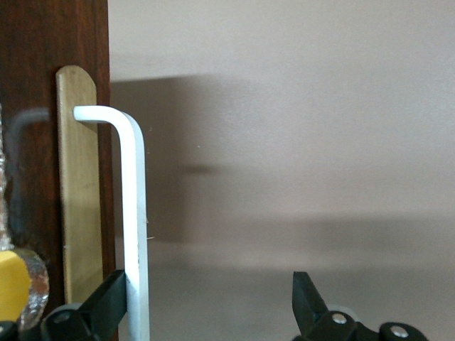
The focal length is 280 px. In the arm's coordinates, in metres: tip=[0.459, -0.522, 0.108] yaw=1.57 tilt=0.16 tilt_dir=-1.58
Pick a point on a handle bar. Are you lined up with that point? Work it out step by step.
Handle bar: pixel (136, 227)
Going straight down, the gripper lands at: (237, 225)
Gap right in the picture ≈ -0.029 m
Gap up in the picture ≈ 0.039 m
Picture right, in the arm's axes = (cos(yaw), sin(yaw)) = (cos(1.57), sin(1.57)) = (0.001, 1.000)
Picture up, in the arm's axes = (-sin(yaw), cos(yaw)) = (-1.000, 0.001)
Move = gap right × picture right + gap up × picture up = -0.029 × (0.001, 1.000) + 0.039 × (-1.000, 0.001) = (-0.039, -0.029) m
Goal = tip + move = (0.459, -0.522) + (-0.039, -0.029) = (0.420, -0.551) m
Distance to move = √((-0.039)² + (-0.029)²) = 0.049 m
Lined up (within 0.02 m)? 0.049 ≥ 0.02, so no
